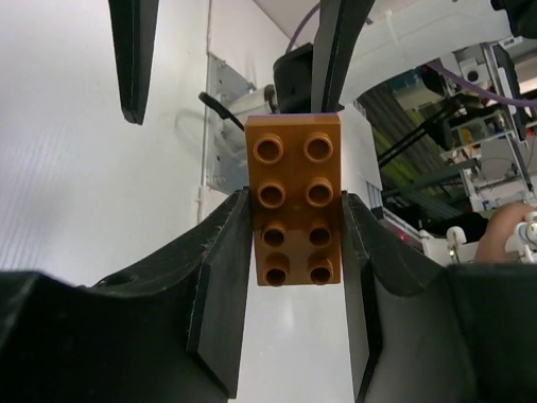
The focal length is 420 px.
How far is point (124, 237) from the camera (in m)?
0.364
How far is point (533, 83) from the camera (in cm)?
383.4
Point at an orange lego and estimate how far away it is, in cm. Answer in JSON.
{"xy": [293, 149], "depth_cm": 13.5}
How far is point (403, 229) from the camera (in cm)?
97.9
